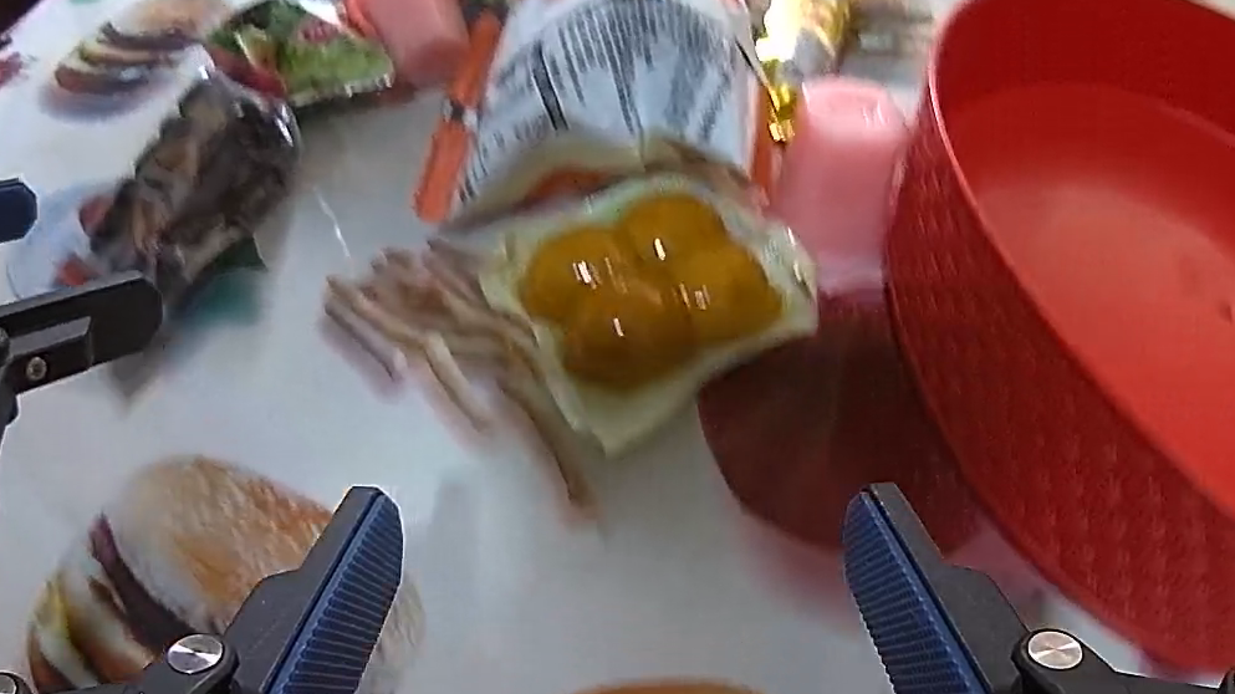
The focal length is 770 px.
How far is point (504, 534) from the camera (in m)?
0.15
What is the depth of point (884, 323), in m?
0.18
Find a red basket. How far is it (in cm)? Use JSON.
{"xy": [1183, 484], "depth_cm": 9.4}
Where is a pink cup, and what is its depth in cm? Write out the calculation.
Position in the image: (831, 193)
Opposite edges: (779, 172), (890, 195)
Span in the image = √((890 − 779)² + (195 − 172)²) = 113 px
Physical span ≈ 2.8 cm
Distance from the camera = focal length × physical span / span in the image = 770 × 2.8 / 113 = 19.1 cm
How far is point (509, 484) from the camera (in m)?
0.16
